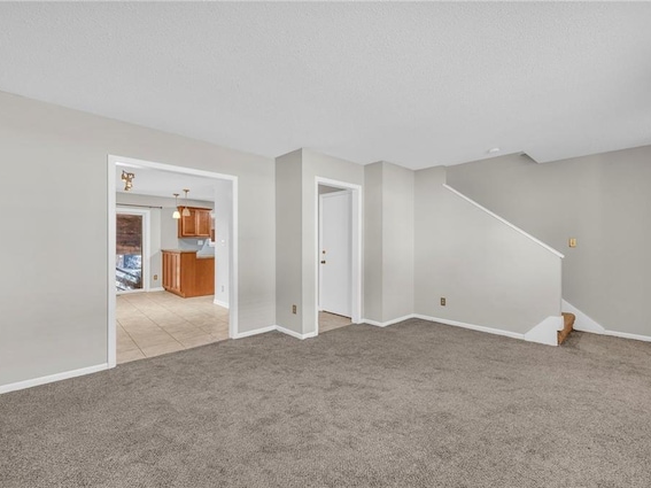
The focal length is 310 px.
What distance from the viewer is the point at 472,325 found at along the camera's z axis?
436cm

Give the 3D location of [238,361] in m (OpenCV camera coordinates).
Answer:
(-0.87, 1.17, 3.13)

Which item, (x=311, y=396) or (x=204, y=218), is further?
(x=204, y=218)

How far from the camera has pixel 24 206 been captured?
8.15 ft

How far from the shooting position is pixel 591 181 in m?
4.18

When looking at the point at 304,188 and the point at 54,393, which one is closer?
the point at 54,393

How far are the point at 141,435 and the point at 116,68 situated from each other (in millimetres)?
2365

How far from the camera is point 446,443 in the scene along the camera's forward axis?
1851mm

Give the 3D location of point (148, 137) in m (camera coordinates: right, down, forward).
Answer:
(-1.78, -1.07, 3.14)

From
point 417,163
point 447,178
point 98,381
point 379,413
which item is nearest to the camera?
point 379,413

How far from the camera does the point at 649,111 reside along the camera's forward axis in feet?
9.33

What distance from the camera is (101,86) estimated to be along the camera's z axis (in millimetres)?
2328

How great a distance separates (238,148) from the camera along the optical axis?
382 centimetres

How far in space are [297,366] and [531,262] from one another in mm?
3081

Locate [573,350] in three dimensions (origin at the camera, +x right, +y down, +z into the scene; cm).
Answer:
(272, 117, 347)

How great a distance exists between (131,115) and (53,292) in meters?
1.67

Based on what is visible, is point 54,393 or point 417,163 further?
point 417,163

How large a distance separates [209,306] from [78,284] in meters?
3.21

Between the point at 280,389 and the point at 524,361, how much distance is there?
8.02 ft

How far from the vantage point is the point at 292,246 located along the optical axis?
4.00 meters

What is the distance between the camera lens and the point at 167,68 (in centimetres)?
210

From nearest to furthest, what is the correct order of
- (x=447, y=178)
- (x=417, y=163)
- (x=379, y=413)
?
(x=379, y=413) → (x=417, y=163) → (x=447, y=178)

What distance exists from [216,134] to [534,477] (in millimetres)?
3682
